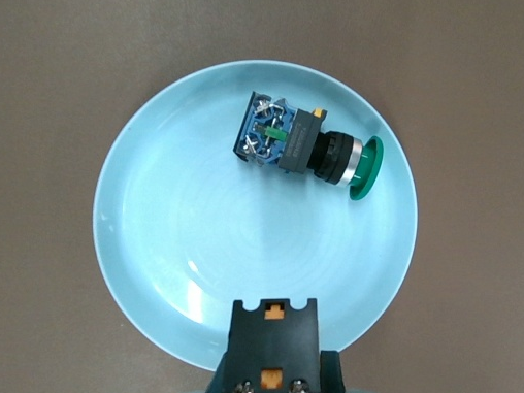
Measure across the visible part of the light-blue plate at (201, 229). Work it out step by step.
Actual size ~ 18.1 cm
Edges: (94, 235), (412, 186)
Apparent size = sqrt((412 - 94)**2 + (235 - 186)**2) = 322 px
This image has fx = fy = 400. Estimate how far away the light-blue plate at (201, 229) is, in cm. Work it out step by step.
Distance from the camera = focal length * actual size / apparent size = 400 * 18.1 / 322 = 22.5 cm
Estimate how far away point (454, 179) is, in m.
0.26
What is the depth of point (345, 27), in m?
0.23
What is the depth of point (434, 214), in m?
0.27
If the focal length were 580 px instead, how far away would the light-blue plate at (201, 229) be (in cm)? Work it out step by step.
Distance from the camera = focal length * actual size / apparent size = 580 * 18.1 / 322 = 32.6 cm
